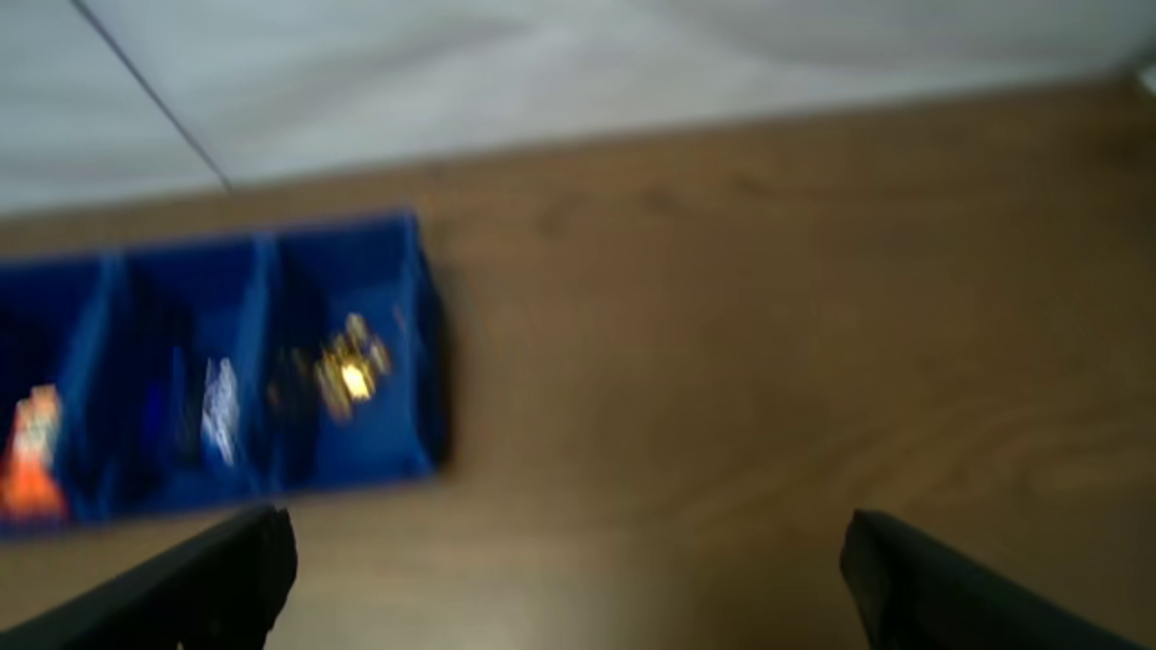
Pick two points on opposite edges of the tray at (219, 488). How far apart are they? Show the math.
True size ≈ 17.1 cm
Opposite edges: (200, 238), (231, 502)
Size in the image = √((231 - 200)² + (502 - 238)²) = 266 px
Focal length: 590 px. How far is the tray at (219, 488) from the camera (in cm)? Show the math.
Depth = focal length × true size / size in the image = 590 × 17.1 / 266 = 37.9 cm
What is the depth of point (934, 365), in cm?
40.7
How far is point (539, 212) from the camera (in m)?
0.49
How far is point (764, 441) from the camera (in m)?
0.39
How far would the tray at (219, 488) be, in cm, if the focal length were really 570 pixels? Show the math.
Depth = focal length × true size / size in the image = 570 × 17.1 / 266 = 36.6 cm
